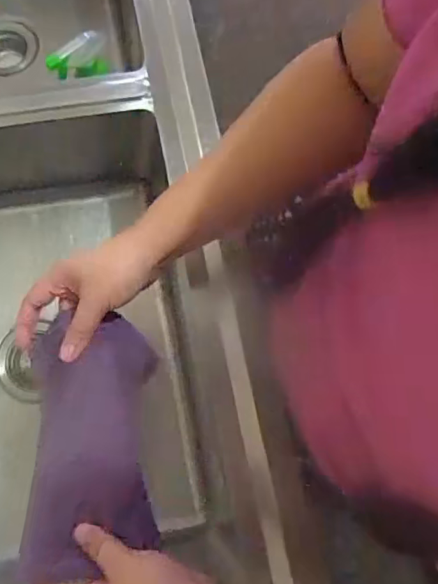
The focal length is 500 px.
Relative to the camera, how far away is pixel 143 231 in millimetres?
402

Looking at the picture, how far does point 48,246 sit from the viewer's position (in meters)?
0.81

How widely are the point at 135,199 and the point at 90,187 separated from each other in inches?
3.29

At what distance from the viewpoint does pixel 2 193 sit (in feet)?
2.33

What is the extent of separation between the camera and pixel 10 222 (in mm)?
765

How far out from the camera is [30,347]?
0.43 meters

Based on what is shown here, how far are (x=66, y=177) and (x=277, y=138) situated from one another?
43.0 centimetres

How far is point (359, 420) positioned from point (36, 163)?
54.3 centimetres

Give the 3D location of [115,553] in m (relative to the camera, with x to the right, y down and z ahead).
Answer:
(-0.078, 0.185, 0.374)

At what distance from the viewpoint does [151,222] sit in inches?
15.82

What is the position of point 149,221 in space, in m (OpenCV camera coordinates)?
(-0.059, -0.059, 0.402)

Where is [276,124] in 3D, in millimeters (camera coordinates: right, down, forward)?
(41, -128, 381)

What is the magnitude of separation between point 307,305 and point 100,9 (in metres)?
0.95

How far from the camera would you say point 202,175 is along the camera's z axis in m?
0.40

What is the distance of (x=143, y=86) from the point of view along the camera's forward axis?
0.57 m

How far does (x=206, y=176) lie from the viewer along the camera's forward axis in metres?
0.40
